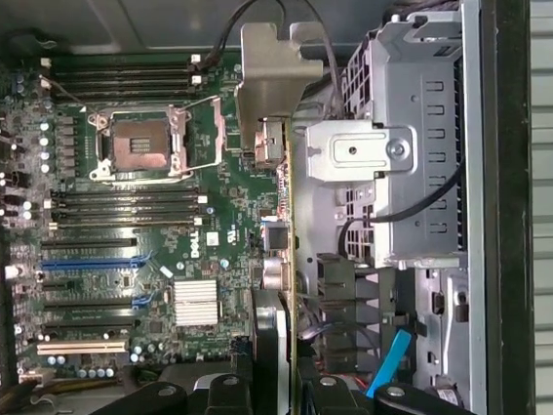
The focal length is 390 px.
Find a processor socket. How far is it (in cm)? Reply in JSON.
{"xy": [140, 148], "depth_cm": 38.0}
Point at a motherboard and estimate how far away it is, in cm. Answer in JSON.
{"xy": [137, 207], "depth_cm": 38.2}
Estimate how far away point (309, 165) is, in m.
0.31
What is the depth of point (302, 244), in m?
0.40
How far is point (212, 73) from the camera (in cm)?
38.0
